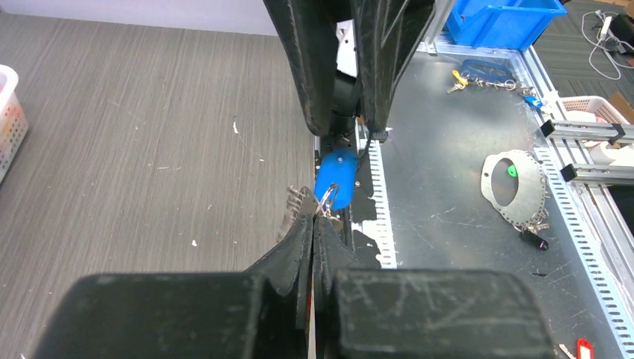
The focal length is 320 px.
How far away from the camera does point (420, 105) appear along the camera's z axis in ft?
2.305

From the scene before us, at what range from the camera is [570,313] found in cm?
51.0

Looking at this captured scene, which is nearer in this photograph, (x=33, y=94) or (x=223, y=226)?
(x=223, y=226)

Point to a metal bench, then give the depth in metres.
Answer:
[448, 217], 0.571 metres

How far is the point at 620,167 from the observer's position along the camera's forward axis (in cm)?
64.6

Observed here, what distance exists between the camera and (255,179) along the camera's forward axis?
57.0 cm

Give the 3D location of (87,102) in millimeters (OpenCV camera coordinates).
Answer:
(-440, -151, 612)

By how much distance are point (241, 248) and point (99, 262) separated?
205mm

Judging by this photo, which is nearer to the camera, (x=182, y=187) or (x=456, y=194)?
(x=182, y=187)

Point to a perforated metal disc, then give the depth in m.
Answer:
(514, 182), 0.622 m

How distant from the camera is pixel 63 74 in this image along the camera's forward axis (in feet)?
2.100

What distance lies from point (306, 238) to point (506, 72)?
34.70 inches

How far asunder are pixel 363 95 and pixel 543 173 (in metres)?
0.666

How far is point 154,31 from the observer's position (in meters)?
0.733

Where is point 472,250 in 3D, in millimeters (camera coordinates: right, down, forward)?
(265, 116, 545)

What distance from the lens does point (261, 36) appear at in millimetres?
765

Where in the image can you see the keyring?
(323, 202)

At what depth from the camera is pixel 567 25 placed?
2.525 meters

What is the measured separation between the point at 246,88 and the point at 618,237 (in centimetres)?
77.2
